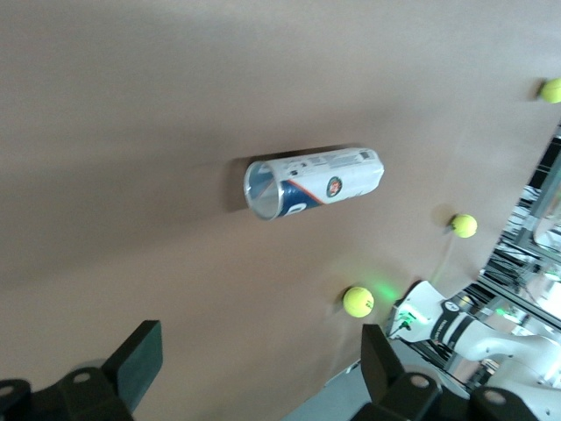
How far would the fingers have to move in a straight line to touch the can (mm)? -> That's about 266 millimetres.
